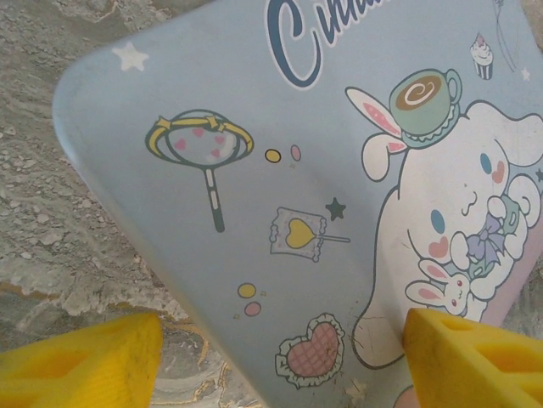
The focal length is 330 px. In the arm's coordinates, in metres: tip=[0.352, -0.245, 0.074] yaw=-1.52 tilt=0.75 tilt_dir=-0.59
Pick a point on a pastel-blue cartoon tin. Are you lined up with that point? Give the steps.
Pastel-blue cartoon tin: at (254, 127)
Spot straight below the gripper: (280, 330)
Offset right in the image ≈ -0.014 m
Offset up in the image ≈ 0.051 m
Image right, in the arm's axes = (cos(yaw), sin(yaw)) = (cos(-1.52), sin(-1.52)) = (0.051, -0.999)
Image up, in the arm's axes = (-sin(yaw), cos(yaw)) = (0.999, 0.051)
Move = offset right * image right + offset up * image up = -0.014 * (0.051, -0.999) + 0.051 * (0.999, 0.051) = (0.050, 0.017) m
New position = tip + move = (0.352, -0.245) + (0.050, 0.017) = (0.402, -0.228) m
Length of the move = sqrt(0.050^2 + 0.017^2) = 0.053 m
Lined up (within 0.02 m)? 0.053 >= 0.02, so no
